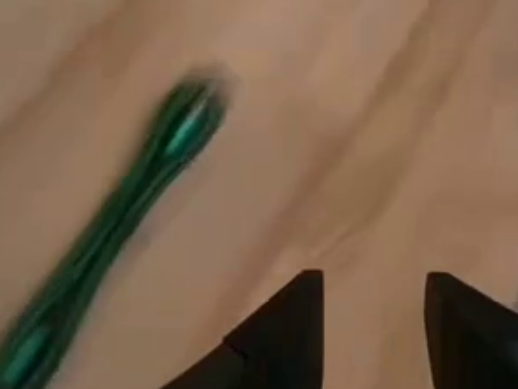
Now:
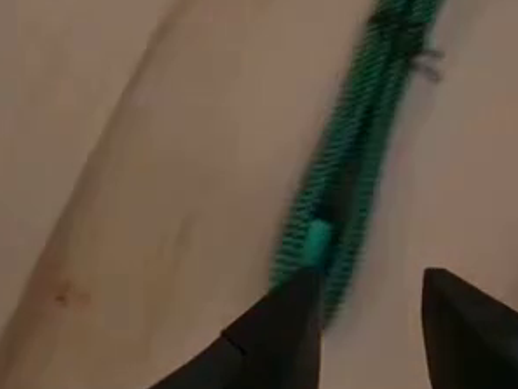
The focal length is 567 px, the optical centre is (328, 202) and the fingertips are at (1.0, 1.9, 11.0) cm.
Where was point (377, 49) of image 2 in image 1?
[109, 217]
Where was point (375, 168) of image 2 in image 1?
[89, 297]
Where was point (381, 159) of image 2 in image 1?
[95, 291]
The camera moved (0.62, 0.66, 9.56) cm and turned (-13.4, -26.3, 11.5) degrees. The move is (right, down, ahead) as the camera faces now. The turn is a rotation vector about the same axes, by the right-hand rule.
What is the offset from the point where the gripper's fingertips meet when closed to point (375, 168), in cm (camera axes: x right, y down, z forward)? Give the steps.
In image 1: (89, 297)
Lens distortion: too large to triangulate
Depth by eye ≈ 15.9 cm
Right of the camera = (x − centre x) × depth ÷ focal length = (375 − 328) × 15.9 ÷ 567 = 1.3 cm
Down from the camera = (y − centre y) × depth ÷ focal length = (168 − 202) × 15.9 ÷ 567 = -1.0 cm
Offset = (right, down, depth) − fingertips = (1.3, -1.0, 15.9) − (1.0, 1.9, 11.0) = (0.3, -2.9, 4.9) cm
Would closing now pinch that exact spot? no
